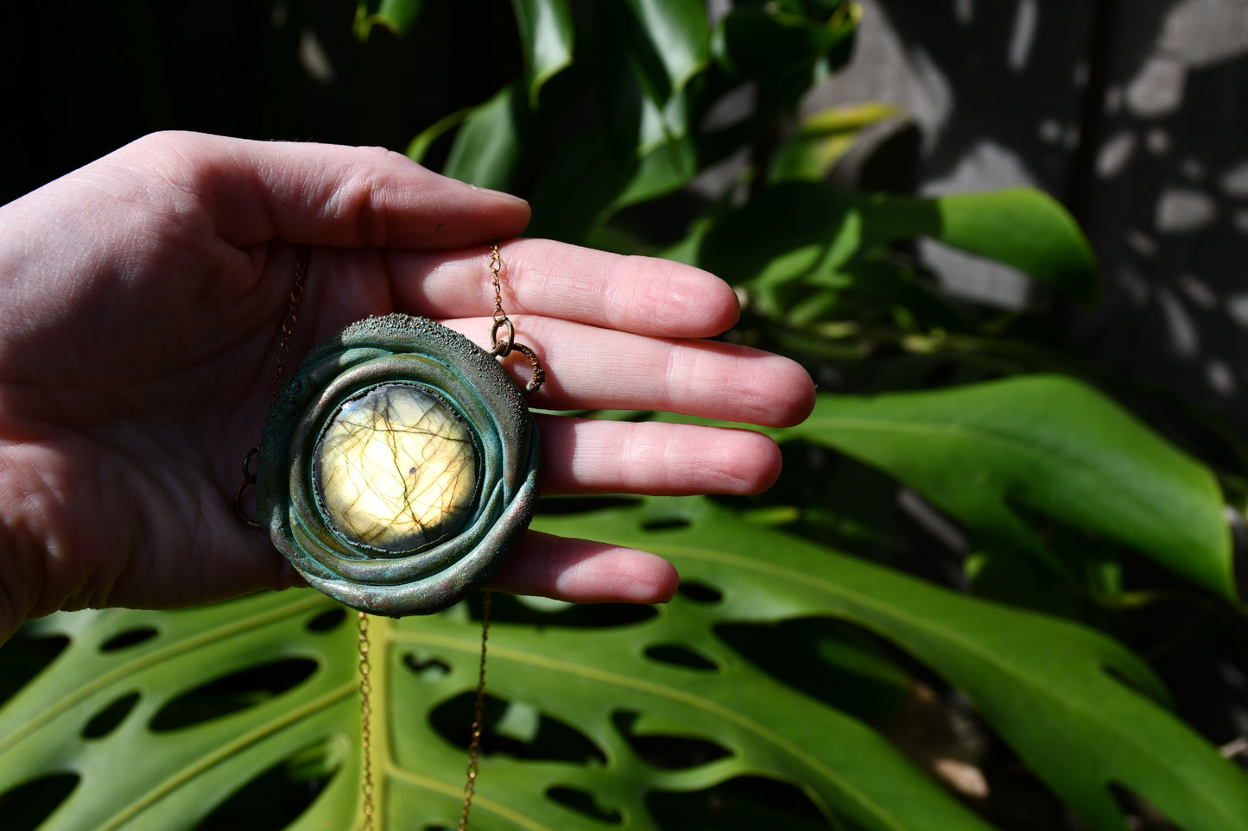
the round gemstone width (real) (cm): 3.3
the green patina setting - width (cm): 5.7
